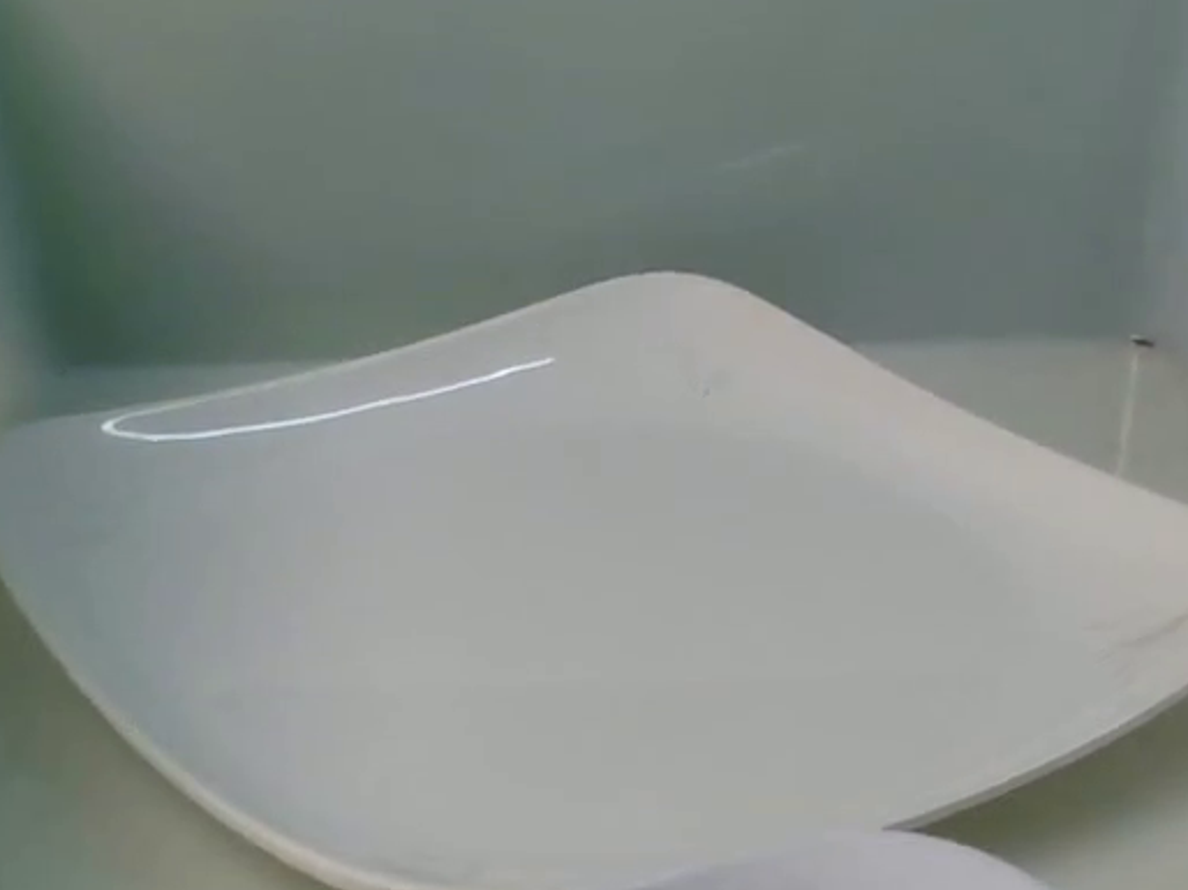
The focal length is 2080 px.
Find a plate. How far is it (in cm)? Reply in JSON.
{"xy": [574, 597], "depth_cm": 48.7}
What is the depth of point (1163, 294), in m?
0.598
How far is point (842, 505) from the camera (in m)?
0.523
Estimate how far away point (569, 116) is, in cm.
58.0
